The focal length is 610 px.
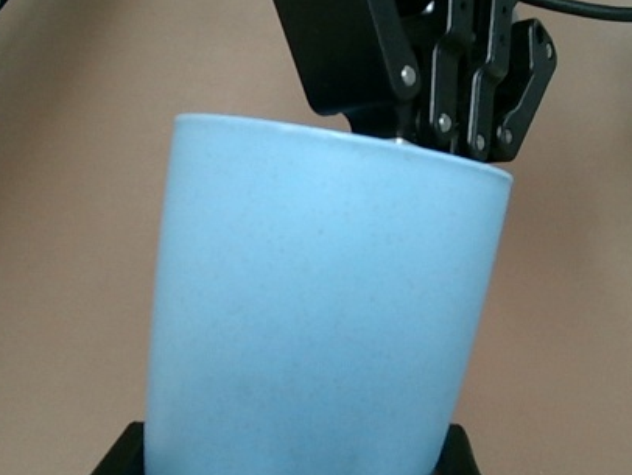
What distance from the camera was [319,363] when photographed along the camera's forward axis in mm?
106

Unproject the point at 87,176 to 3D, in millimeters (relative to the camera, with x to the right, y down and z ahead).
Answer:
(-226, -61, 602)

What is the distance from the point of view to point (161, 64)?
70.6 centimetres

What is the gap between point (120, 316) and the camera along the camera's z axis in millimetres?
528

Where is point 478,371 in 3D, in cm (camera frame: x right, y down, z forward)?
(15.0, 12.3, 55.6)

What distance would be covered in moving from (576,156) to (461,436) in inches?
26.66

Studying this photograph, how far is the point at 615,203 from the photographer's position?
2.319ft

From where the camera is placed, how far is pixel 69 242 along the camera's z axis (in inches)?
21.99

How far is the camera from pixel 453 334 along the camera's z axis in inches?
4.61

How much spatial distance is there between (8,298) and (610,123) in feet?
2.421

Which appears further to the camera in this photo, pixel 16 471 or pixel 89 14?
pixel 89 14

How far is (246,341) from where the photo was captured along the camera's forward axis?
0.107m

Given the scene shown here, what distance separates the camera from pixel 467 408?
53.3 cm

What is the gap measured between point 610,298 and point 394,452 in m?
0.591

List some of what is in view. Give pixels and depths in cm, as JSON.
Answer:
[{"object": "cup", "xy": [321, 337], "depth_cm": 10.5}]

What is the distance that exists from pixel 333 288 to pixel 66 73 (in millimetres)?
663

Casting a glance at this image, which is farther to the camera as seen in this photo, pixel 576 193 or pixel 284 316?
pixel 576 193

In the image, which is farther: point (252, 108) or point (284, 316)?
point (252, 108)
